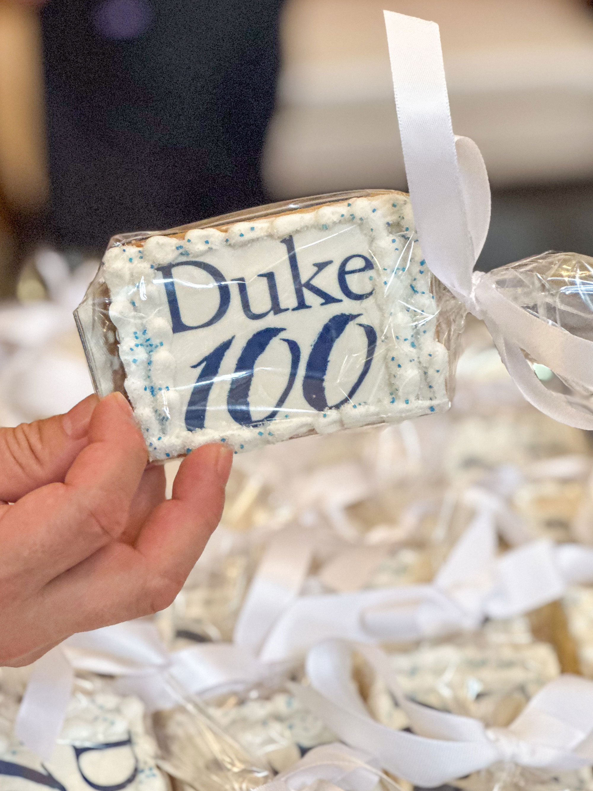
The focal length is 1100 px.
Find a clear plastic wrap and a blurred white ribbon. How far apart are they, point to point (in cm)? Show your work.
Clear plastic wrap: at (271, 323), depth ≈ 30.9 cm
Blurred white ribbon: at (130, 671), depth ≈ 36.4 cm
Offset across the image ≈ 12.1 cm
Depth offset = 36.4 - 30.9 = 5.5 cm
Total distance = √(offset across the image² + depth offset²) = √(12.1² + 5.5²) = 13.3 cm
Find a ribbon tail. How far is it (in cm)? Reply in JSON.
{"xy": [45, 703], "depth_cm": 33.6}
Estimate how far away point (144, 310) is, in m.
0.31
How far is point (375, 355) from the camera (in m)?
0.32
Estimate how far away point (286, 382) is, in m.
0.31
